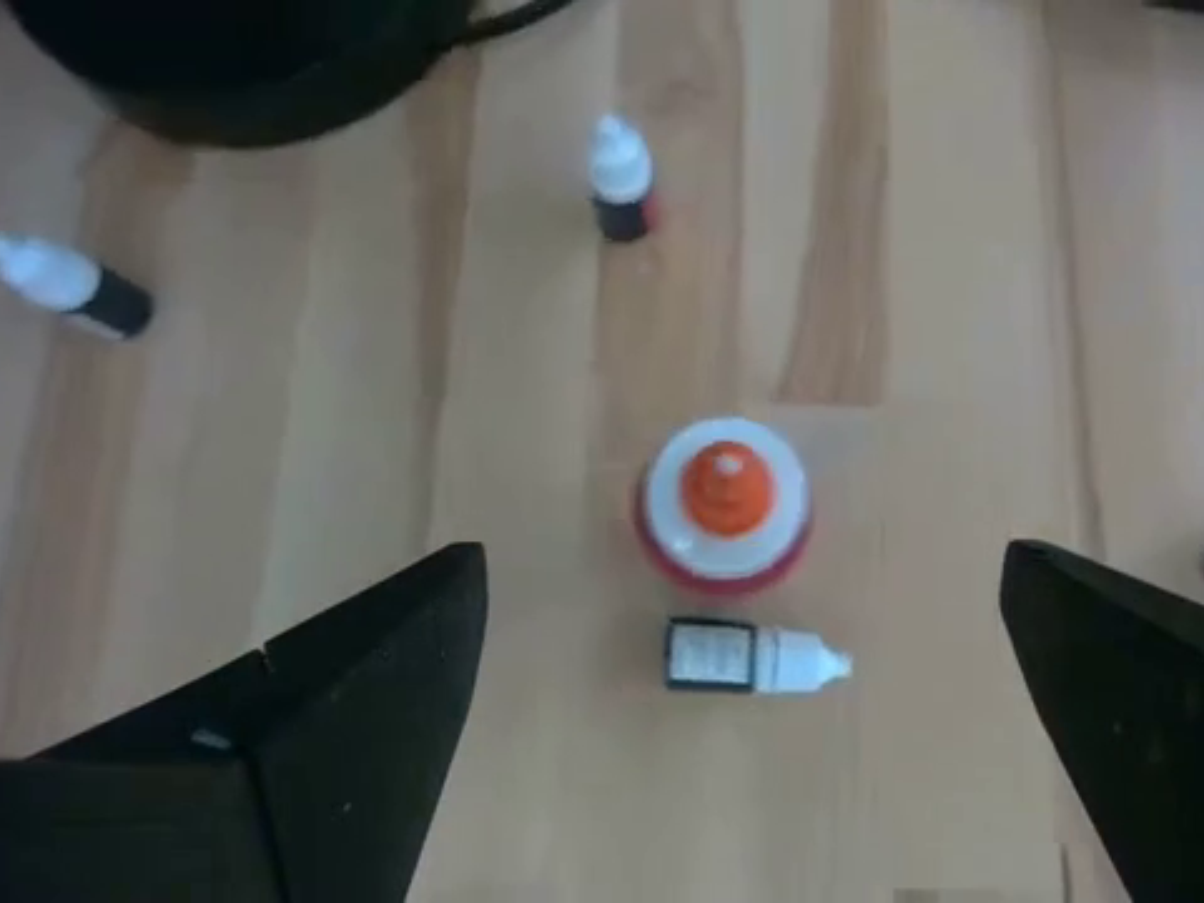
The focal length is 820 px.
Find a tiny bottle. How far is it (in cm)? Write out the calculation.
Pixel: (66, 284)
Edges: (52, 309), (78, 255)
Apparent span = √((78 − 52)² + (309 − 255)²) = 60 px
Real span ≈ 1.7 cm
Depth = focal length × real span / apparent span = 820 × 1.7 / 60 = 23.2 cm
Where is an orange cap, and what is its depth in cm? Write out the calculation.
Pixel: (728, 487)
Edges: (681, 489), (773, 489)
Apparent span = 773 − 681 = 92 px
Real span ≈ 1.5 cm
Depth = focal length × real span / apparent span = 820 × 1.5 / 92 = 13.4 cm
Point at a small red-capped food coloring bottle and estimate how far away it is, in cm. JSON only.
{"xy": [623, 161], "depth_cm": 21.7}
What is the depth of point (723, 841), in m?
0.213
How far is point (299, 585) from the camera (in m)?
0.230
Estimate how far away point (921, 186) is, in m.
0.253
